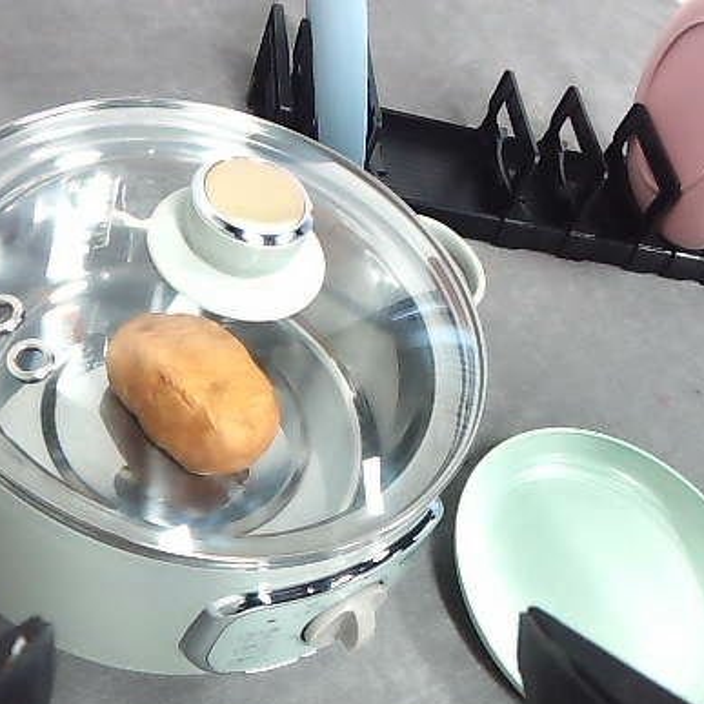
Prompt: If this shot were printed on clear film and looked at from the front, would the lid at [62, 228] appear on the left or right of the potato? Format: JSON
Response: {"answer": "left"}

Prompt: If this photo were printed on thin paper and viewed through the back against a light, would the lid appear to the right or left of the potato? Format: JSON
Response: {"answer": "right"}

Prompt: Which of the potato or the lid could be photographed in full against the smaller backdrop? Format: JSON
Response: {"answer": "the potato"}

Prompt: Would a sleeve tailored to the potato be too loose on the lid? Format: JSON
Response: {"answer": "no"}

